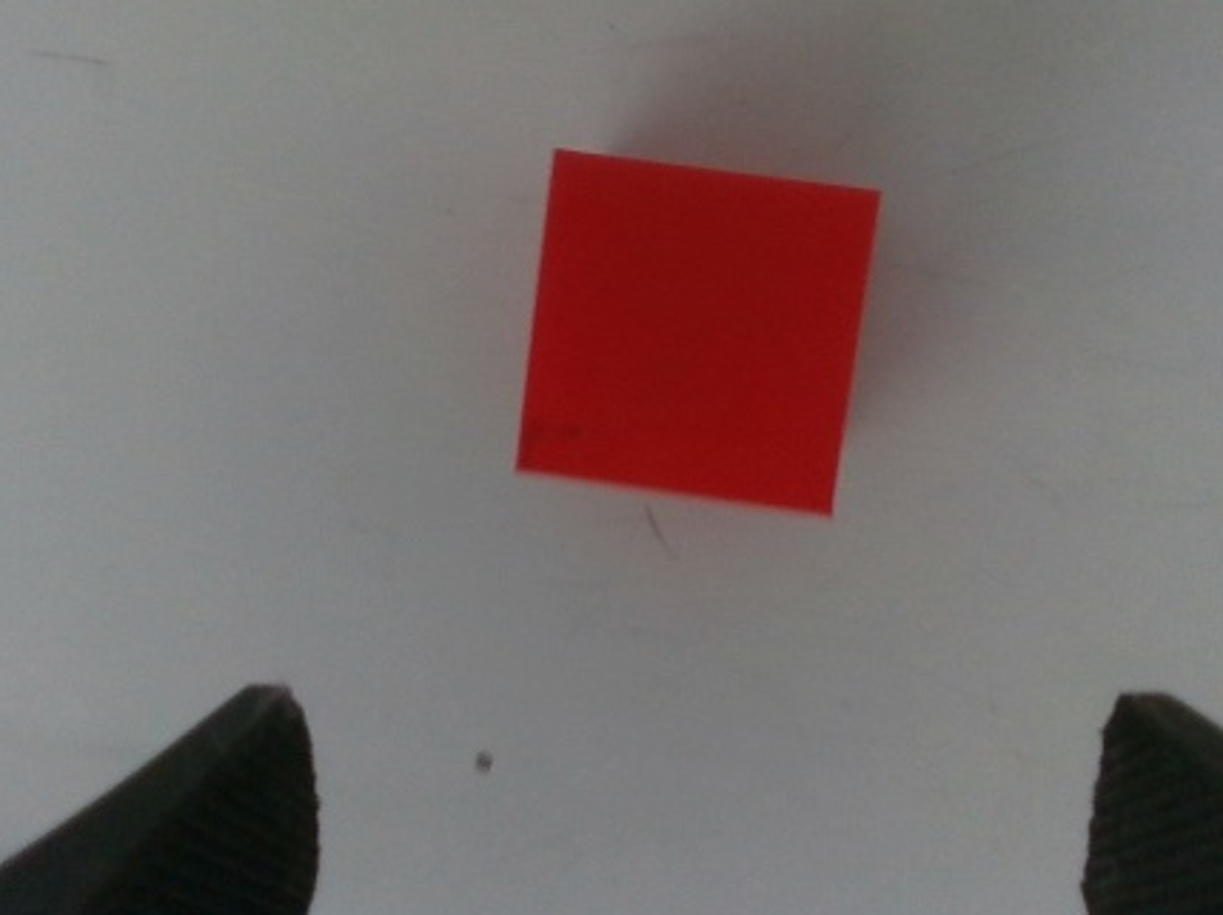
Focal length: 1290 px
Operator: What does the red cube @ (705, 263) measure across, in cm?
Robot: 4.7 cm.
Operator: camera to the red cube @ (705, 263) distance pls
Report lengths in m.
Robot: 0.190 m.
